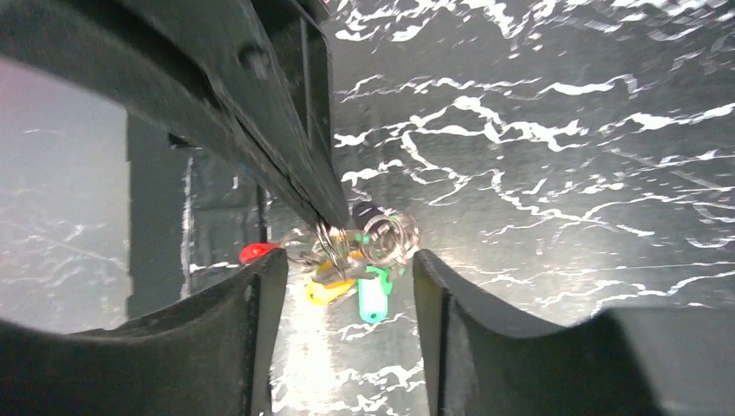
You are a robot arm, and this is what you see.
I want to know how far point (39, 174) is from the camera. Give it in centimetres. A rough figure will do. About 35 cm
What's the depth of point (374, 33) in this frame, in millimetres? About 355 mm
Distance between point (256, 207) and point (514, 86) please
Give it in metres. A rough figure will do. About 0.26 m
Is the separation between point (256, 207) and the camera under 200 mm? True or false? False
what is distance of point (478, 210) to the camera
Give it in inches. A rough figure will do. About 13 in
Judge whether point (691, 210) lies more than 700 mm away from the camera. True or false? False
